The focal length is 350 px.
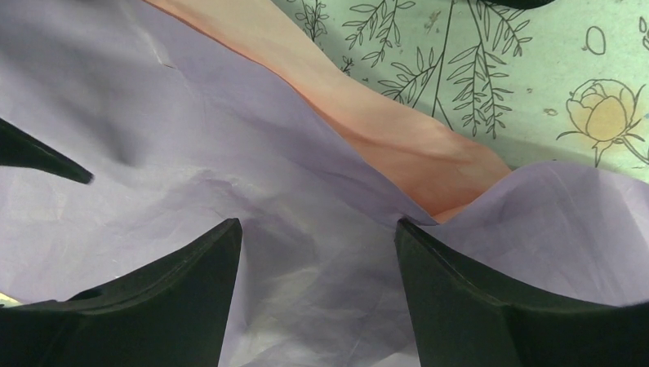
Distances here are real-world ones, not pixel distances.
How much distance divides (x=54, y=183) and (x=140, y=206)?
50mm

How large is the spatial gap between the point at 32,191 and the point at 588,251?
0.25 metres

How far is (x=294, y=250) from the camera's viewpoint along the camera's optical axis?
157 mm

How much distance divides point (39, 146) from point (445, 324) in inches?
5.78

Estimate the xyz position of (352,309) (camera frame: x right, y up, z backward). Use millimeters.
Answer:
(12, -54, -151)

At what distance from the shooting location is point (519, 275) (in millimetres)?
129

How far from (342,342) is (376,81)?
4.38 inches

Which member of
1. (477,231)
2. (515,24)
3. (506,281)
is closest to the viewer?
(506,281)

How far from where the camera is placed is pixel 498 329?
6.6 cm

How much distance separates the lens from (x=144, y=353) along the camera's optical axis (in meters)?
0.07

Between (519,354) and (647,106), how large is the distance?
8.7 cm

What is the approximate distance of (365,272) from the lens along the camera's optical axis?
0.15 metres

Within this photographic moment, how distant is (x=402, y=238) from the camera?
141 mm

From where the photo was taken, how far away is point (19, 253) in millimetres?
189

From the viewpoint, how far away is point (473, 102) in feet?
0.40

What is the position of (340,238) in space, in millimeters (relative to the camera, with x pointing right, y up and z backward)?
(7, -24, -153)

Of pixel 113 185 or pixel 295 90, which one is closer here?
pixel 295 90

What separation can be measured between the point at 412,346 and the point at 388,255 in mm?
37

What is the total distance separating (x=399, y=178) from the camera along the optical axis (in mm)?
137

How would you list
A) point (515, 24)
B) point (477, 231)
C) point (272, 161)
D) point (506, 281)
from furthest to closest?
point (272, 161) > point (477, 231) > point (515, 24) > point (506, 281)

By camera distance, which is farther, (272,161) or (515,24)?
(272,161)

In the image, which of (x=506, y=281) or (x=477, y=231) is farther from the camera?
(x=477, y=231)

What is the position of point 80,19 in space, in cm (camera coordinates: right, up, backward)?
(-9.9, 6.7, -14.1)
